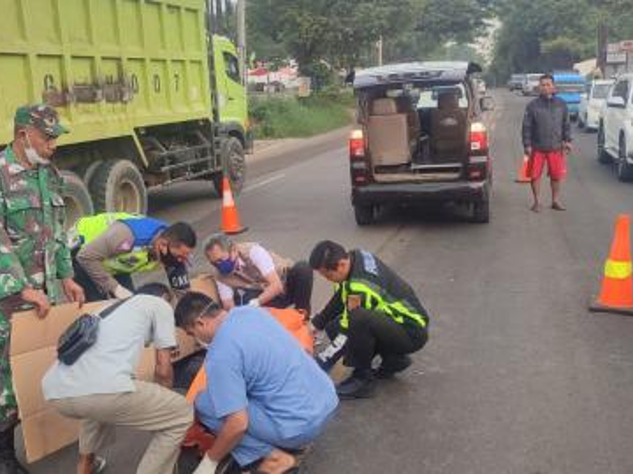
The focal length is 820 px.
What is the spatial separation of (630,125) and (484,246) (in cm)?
533

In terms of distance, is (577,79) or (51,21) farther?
(577,79)

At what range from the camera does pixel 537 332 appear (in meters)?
5.69

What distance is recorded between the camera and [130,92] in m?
9.91

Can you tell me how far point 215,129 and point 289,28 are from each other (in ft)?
74.5

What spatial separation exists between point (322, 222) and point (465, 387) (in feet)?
18.8

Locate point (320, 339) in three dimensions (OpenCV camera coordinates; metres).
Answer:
(0.03, 0.68, 5.38)

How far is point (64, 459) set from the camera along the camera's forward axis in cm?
392

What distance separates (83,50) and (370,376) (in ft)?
19.5

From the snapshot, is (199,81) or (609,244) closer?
(609,244)

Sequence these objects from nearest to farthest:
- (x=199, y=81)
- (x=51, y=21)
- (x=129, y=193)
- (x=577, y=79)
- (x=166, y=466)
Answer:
(x=166, y=466)
(x=51, y=21)
(x=129, y=193)
(x=199, y=81)
(x=577, y=79)

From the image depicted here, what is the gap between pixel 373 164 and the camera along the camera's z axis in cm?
967

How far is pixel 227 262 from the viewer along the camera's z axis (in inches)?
193

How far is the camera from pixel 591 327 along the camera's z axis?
19.0 ft

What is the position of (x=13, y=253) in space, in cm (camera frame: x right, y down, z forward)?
(-136, 7, 359)

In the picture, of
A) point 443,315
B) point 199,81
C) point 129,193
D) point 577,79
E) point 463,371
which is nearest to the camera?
point 463,371

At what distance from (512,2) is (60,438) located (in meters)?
77.2

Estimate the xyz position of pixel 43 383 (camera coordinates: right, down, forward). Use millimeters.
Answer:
(-1153, 620, 3382)

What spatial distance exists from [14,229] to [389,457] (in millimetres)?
2032

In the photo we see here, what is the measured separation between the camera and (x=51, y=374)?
3325 mm

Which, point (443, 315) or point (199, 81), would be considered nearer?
point (443, 315)

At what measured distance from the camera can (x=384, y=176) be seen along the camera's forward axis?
9579 mm

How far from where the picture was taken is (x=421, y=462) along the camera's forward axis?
3.82 metres
